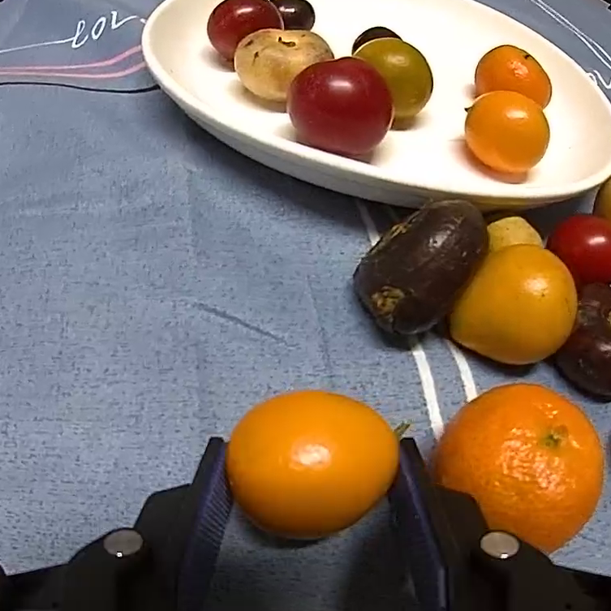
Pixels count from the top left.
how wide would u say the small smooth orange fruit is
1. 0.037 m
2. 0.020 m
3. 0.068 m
1.
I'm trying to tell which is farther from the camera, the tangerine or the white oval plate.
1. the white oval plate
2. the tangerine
1.
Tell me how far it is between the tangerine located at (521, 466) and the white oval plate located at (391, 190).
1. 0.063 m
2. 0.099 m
2.
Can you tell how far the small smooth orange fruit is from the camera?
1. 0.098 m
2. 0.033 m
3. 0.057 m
1.
